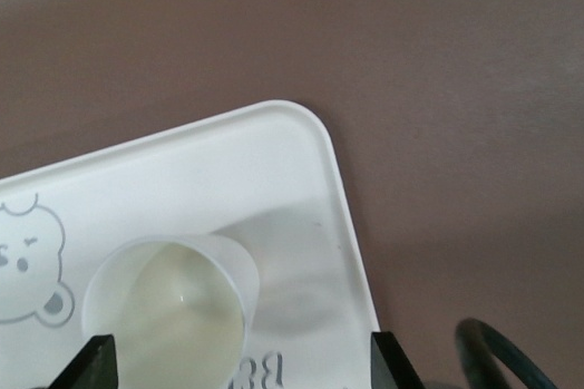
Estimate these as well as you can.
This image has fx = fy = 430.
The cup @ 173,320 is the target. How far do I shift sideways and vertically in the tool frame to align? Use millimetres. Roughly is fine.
left 47 / down 33
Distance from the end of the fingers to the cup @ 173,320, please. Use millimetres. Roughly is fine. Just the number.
107
